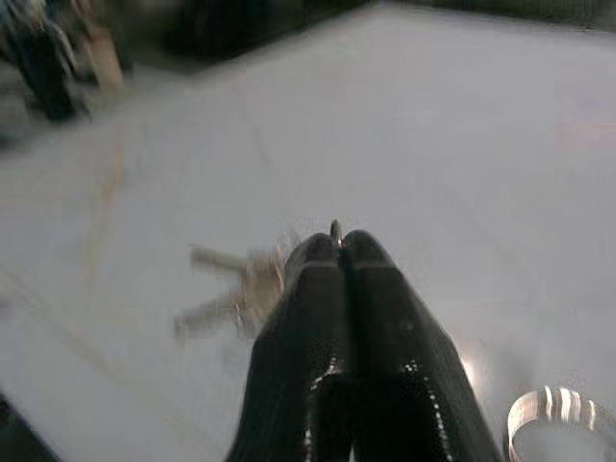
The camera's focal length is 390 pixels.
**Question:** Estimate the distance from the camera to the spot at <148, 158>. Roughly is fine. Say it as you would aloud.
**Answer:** Thirty-one centimetres.

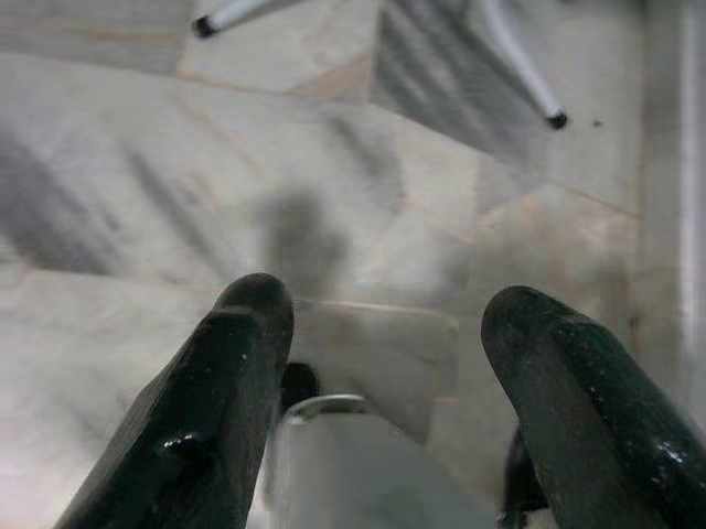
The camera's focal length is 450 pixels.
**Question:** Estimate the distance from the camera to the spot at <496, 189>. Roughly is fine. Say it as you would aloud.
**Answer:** Seventy-two centimetres.

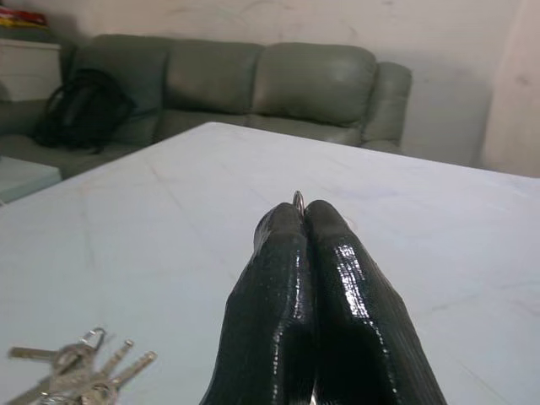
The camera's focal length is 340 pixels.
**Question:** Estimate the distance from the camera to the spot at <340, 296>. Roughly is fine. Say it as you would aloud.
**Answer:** Six centimetres.

